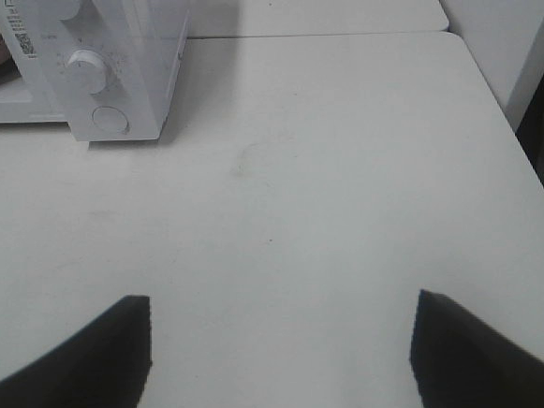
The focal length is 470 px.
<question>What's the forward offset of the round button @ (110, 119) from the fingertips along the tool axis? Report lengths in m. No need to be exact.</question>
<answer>0.40 metres</answer>
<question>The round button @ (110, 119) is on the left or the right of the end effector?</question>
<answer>left</answer>
